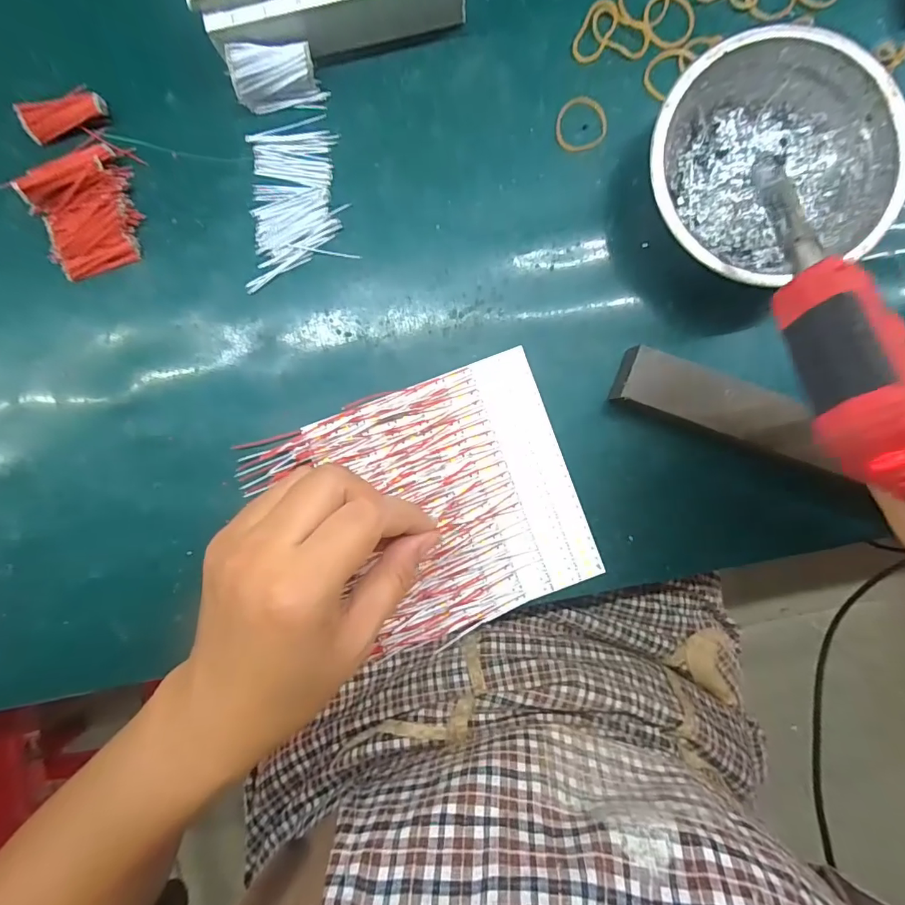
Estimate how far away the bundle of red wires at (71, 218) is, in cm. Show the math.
Endpoints: (29, 208), (139, 160)
Actual span ≈ 7.0 cm
Apparent span = √((139 − 29)² + (208 − 160)²) = 120 px
Focal length ≈ 480 px
Depth = focal length × actual span / apparent span = 480 × 7.0 / 120 = 28.0 cm
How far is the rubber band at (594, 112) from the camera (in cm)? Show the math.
Endpoints: (581, 95), (581, 153)
Actual span ≈ 3.4 cm
Apparent span = 153 − 95 = 58 px
Depth = focal length × actual span / apparent span = 480 × 3.4 / 58 = 28.1 cm
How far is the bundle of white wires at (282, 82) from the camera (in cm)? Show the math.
Endpoints: (234, 93), (327, 93)
Actual span ≈ 5.2 cm
Apparent span = 327 − 234 = 93 px
Depth = focal length × actual span / apparent span = 480 × 5.2 / 93 = 26.8 cm
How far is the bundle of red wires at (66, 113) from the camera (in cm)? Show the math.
Endpoints: (21, 125), (107, 105)
Actual span ≈ 5.2 cm
Apparent span = √((107 − 21)² + (125 − 105)²) = 88 px
Depth = focal length × actual span / apparent span = 480 × 5.2 / 88 = 28.4 cm
